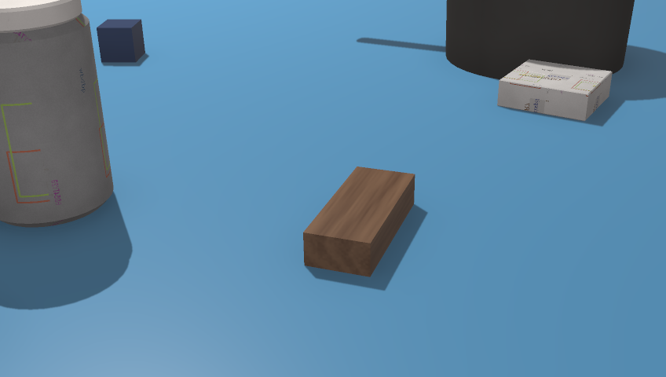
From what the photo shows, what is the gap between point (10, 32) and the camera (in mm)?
490

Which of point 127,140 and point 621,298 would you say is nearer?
point 621,298

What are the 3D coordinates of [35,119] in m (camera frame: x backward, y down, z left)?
(-0.511, -0.044, 0.189)

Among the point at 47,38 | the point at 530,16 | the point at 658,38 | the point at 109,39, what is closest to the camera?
the point at 47,38

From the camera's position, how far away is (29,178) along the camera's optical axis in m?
0.526

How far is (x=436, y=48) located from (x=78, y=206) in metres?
0.519

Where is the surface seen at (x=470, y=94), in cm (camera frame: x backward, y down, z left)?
(-78.5, -9.2, -13.5)

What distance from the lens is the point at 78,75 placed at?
0.522 metres

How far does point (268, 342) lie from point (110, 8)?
0.852 m

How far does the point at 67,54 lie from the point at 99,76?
0.358 metres

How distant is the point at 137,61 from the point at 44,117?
1.335ft

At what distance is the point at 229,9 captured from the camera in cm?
113.7

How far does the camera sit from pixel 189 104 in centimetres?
77.0

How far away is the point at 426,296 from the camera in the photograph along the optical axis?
46.3 cm

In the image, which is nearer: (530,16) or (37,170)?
(37,170)

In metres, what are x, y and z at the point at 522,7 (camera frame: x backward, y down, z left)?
(-0.785, -0.177, -0.186)

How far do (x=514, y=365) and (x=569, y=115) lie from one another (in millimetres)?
371

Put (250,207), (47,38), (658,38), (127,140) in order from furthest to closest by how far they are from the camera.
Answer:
(658,38) → (127,140) → (250,207) → (47,38)

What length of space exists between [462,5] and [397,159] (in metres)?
0.264

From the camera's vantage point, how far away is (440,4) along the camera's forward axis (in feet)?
3.754

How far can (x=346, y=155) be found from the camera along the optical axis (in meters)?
0.652

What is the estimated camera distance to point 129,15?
3.647ft

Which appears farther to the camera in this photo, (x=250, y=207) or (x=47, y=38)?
(x=250, y=207)
